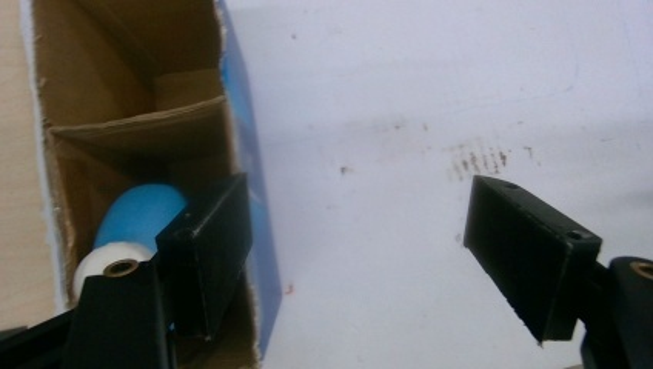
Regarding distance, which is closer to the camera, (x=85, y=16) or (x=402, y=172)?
(x=85, y=16)

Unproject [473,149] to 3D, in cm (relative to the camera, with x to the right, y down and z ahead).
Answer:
(16.2, -3.9, 36.9)

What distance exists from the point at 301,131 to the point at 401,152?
110mm

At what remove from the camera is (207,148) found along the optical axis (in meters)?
0.294

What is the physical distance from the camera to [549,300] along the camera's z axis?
0.070 meters

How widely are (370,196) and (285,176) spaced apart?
0.092 m

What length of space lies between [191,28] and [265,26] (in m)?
0.102

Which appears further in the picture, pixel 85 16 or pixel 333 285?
pixel 333 285

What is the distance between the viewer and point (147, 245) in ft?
0.535

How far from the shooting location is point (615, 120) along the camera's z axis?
1.266 feet

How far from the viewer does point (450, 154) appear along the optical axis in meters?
0.366

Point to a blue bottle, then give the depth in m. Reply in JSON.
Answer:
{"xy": [136, 223], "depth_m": 0.169}

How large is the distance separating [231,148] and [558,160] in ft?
1.210

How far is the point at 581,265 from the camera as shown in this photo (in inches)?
2.60

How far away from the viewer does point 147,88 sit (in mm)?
323

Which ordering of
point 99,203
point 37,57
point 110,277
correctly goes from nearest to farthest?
point 110,277 → point 37,57 → point 99,203

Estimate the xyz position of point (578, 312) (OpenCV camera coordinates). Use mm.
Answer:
(53, 27, 70)

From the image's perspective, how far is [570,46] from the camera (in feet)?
1.274
